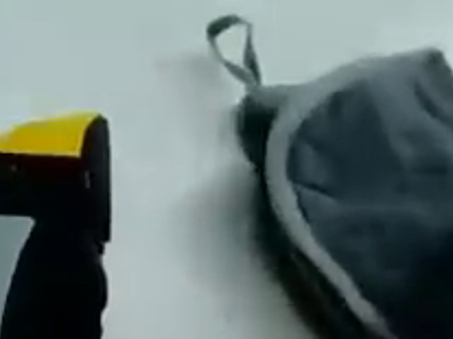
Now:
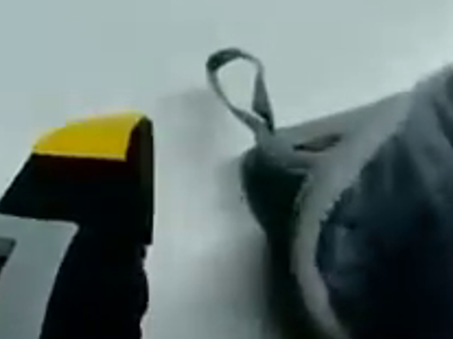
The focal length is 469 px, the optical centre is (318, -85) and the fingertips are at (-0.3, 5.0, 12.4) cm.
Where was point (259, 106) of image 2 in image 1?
[248, 60]
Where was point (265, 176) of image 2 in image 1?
[255, 120]
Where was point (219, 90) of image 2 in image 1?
[218, 52]
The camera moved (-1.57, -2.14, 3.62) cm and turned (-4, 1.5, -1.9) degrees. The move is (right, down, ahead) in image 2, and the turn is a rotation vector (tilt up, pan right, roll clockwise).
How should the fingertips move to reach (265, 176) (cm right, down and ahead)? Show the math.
Same point in image 1: (255, 120)
Lens distortion: too large to triangulate
Depth by eye ≈ 14.7 cm
Right of the camera ≈ -1.9 cm
Down from the camera ≈ 9.2 cm
Offset = (right, down, depth) − fingertips = (-1.9, 9.2, 14.7) − (-0.3, 5.0, 12.4) = (-1.6, 4.2, 2.3) cm
Would the fingertips close on that exact spot? no
